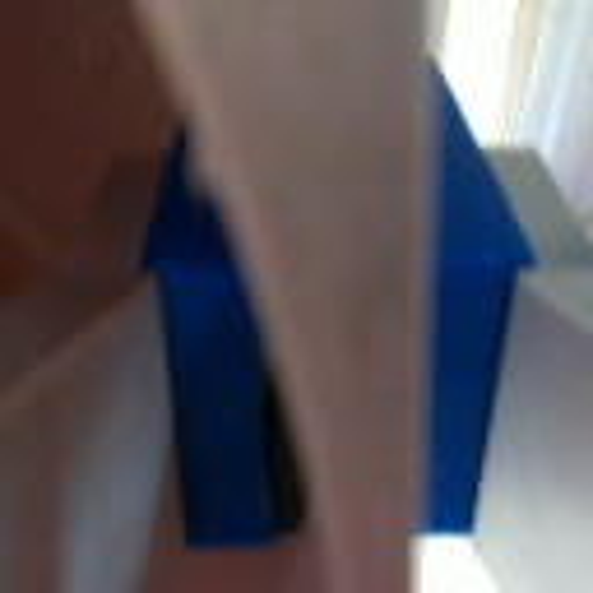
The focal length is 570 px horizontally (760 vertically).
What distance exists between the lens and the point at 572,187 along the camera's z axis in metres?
0.614

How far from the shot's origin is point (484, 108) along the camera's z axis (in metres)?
0.581

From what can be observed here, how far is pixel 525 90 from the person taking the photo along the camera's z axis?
58.7 cm

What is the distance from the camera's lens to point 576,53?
23.31 inches

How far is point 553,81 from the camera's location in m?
0.591

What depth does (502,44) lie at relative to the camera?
57.5cm

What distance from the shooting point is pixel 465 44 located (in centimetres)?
56.9

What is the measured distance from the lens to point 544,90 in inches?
23.27
